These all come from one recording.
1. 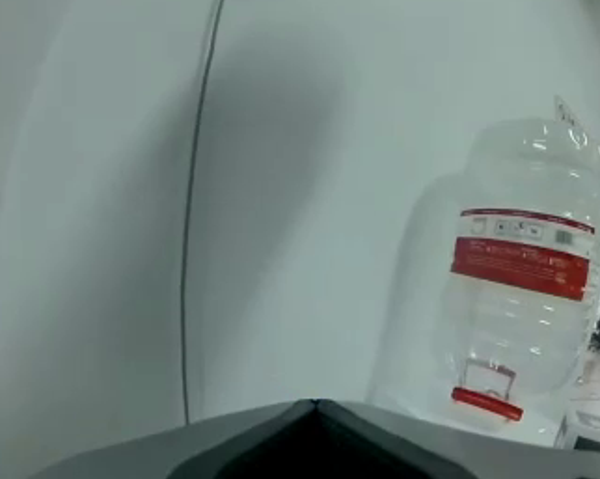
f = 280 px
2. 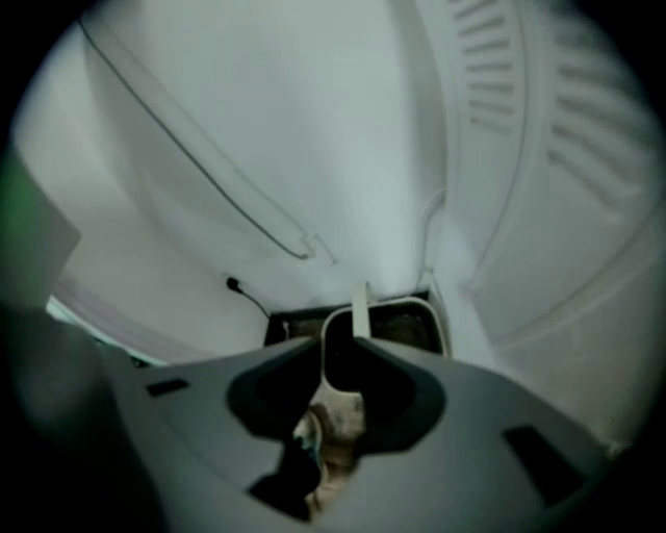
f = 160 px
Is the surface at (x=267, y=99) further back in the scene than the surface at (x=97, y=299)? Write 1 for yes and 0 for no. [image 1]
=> 1
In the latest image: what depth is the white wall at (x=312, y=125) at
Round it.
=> 14 cm
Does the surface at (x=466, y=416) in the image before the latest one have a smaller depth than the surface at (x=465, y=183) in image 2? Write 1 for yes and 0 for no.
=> 0
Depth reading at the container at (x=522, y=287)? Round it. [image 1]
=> 30 cm
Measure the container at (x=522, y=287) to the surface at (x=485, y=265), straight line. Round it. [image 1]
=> 6 cm
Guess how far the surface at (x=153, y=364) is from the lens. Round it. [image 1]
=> 35 cm
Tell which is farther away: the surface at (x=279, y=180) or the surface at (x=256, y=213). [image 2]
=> the surface at (x=256, y=213)
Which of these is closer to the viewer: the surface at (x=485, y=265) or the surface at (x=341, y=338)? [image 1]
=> the surface at (x=485, y=265)
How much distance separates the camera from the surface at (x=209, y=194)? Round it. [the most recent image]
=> 21 cm
